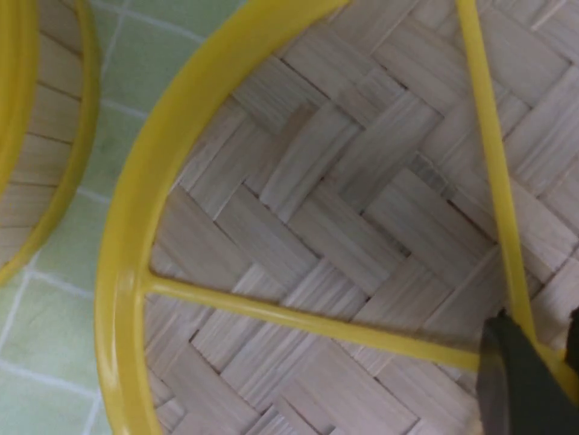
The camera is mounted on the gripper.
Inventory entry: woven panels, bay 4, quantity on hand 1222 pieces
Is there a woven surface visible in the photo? Yes, a woven surface made of flat, pale strips is visible.
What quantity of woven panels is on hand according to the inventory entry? The entry lists 1222 pieces on hand.
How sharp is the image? The image is somewhat soft and grainy, though the woven pattern can still be made out.
Checking: how far is the spot at <556, 60> from my camera right now, in inches? Roughly is fine. 8 inches
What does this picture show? It shows a close view of a curved yellow rim with thin yellow bars over a woven surface of pale strips, with green tiles and part of another yellow-edged object to the left.
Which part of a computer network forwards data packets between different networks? A router
Tell me if the spot at <69, 400> is farther away than the spot at <241, 174>. True or false? True
What's the depth of the point at <354, 199> in this frame, in inches? Roughly is fine. 9 inches
Of the two, the spot at <348, 282> and the spot at <77, 199>, which one is farther back? The spot at <77, 199>
